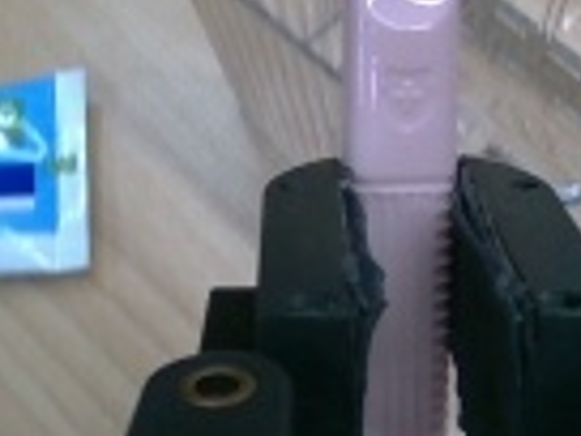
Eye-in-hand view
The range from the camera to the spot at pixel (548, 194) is 95mm.
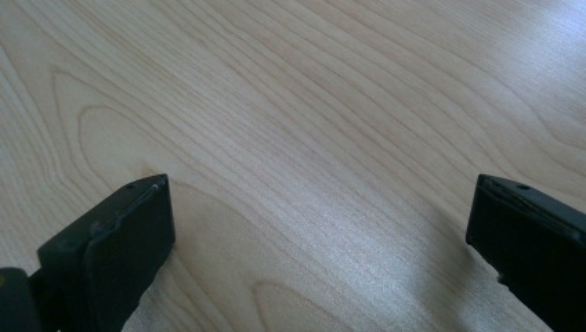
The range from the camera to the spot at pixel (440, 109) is 125mm.
